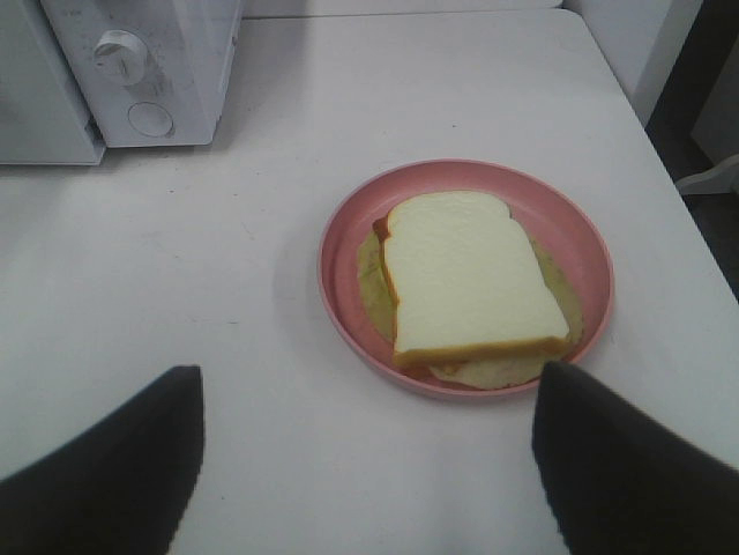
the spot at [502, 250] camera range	391 millimeters
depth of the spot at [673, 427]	366 millimeters
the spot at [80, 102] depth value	483 millimeters
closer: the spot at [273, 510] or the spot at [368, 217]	the spot at [273, 510]
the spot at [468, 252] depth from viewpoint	389 millimeters
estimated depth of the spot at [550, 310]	360 millimeters
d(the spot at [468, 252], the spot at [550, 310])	65 millimeters
